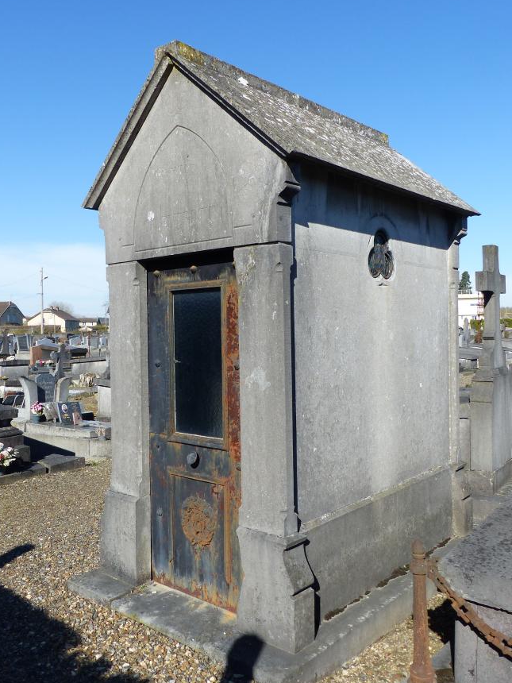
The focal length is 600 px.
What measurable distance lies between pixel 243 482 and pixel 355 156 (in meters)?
2.59

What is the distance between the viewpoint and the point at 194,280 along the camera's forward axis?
4481 mm

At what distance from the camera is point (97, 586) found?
4755mm

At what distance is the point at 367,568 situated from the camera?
4.61m

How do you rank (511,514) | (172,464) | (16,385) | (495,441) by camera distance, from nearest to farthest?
(511,514), (172,464), (495,441), (16,385)

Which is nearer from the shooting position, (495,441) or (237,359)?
(237,359)

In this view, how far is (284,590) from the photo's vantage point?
12.3 feet

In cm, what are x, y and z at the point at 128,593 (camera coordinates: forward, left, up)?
(465, 99, -196)

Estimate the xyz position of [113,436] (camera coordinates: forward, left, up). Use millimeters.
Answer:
(4928, 1176, -783)

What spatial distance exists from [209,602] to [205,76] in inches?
148

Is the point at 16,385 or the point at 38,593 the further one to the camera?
the point at 16,385

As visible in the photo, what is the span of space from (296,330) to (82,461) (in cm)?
700

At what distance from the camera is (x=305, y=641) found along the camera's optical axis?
3.79 m

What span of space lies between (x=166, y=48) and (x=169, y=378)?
2.44 metres

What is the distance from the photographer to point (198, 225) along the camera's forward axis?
426 centimetres

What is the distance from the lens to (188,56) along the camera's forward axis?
429 centimetres

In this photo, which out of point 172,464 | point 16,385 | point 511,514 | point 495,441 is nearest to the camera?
point 511,514

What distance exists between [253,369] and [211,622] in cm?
180

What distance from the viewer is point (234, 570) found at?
4.26 meters

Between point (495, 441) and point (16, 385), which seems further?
point (16, 385)

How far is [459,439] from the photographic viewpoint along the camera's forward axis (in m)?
5.97

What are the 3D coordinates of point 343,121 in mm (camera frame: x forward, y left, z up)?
(5699, -836, 2106)

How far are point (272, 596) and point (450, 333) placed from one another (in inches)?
128
